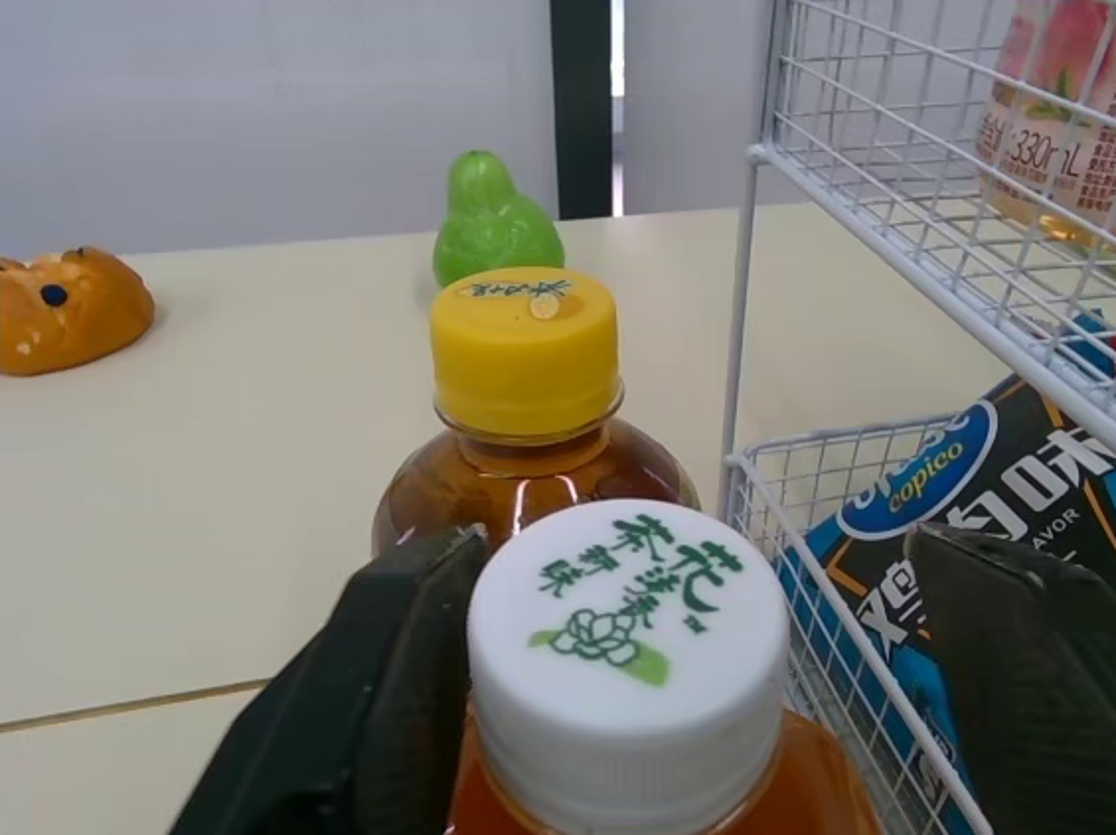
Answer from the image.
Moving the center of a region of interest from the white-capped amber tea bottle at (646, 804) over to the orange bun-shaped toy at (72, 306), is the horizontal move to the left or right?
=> Left.
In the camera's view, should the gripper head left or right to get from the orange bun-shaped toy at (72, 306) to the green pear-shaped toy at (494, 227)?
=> Right.
